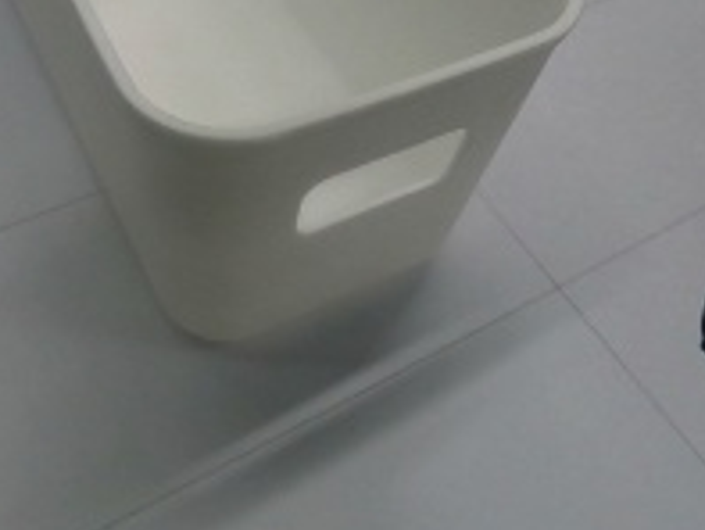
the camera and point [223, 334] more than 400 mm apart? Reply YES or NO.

NO.

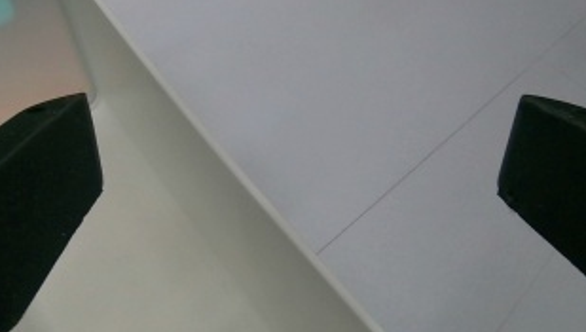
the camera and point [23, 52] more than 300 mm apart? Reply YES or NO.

NO.

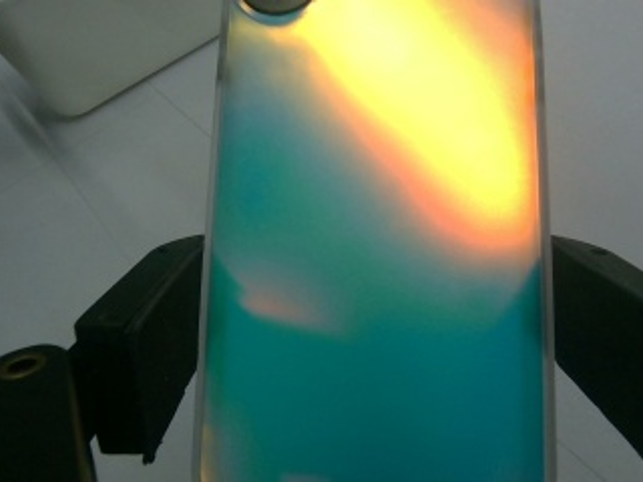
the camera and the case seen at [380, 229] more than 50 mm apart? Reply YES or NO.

YES.

